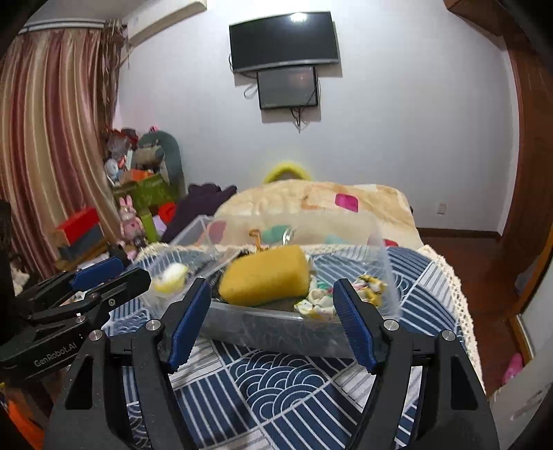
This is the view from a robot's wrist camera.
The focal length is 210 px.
Prompt: Could you check if the point at (161, 145) is closer to the camera than 1000 mm? Write 1 for yes and 0 for no.
Response: 0

Prompt: Could you check if the point at (201, 297) is closer to the camera than 44 mm? Write 1 for yes and 0 for no.
Response: 0

Prompt: Could you check if the point at (138, 272) is closer to the camera than 200 mm? Write 1 for yes and 0 for no.
Response: 1

Prompt: Could you check if the point at (158, 239) is closer to the camera than 600 mm? Write 1 for yes and 0 for no.
Response: 0

Prompt: Could you check if the point at (342, 201) is closer to the camera than 300 mm? Write 1 for yes and 0 for no.
Response: 0

Prompt: Could you check if the point at (447, 203) is closer to the camera than 900 mm? Write 1 for yes and 0 for no.
Response: 0

